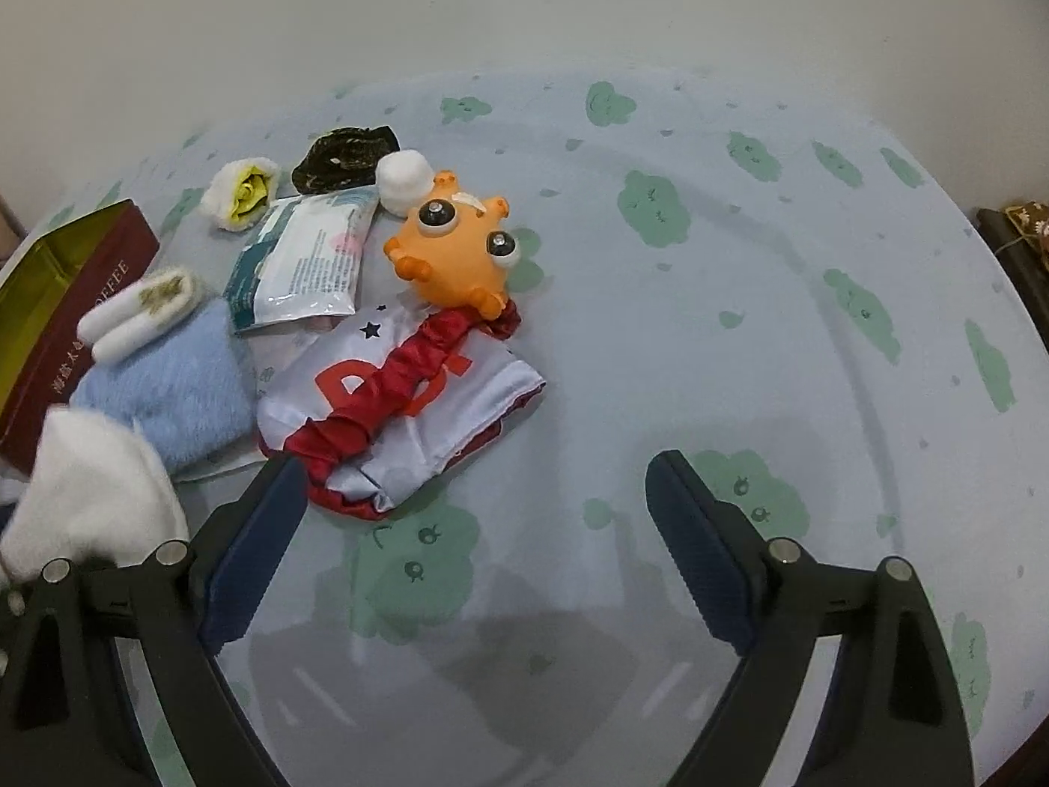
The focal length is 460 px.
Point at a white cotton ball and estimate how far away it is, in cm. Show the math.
Pixel: (404, 180)
Endpoints: (379, 199), (426, 160)
Apparent span = √((426 − 379)² + (199 − 160)²) = 61 px
Actual span ≈ 3.7 cm
Distance from the camera = focal length × actual span / apparent span = 460 × 3.7 / 61 = 27.9 cm
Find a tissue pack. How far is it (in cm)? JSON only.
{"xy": [302, 261], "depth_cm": 23.1}
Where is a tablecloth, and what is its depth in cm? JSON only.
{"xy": [778, 344], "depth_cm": 19.1}
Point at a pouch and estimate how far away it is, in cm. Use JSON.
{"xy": [404, 409], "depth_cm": 17.3}
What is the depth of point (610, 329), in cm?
21.1
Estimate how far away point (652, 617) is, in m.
0.128
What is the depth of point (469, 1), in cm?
35.7
